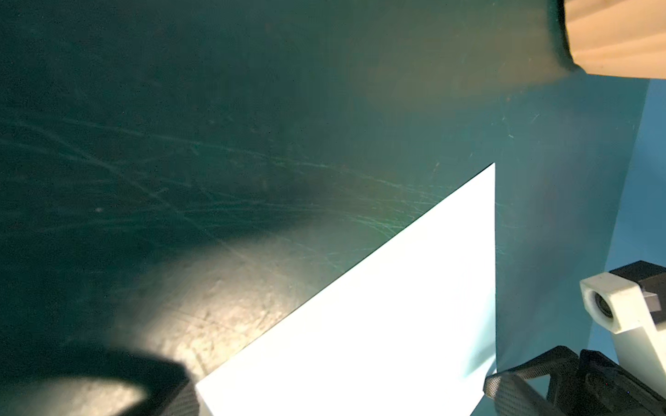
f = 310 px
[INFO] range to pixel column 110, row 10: 7.0 centimetres.
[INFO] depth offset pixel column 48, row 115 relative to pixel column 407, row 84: -6.0 centimetres.
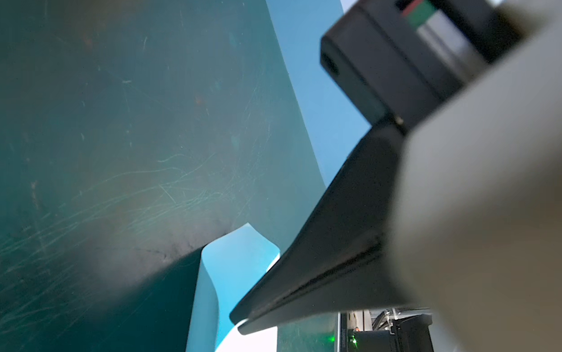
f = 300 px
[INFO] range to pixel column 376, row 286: 8.9 centimetres.
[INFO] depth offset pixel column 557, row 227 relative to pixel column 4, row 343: -2.6 centimetres.
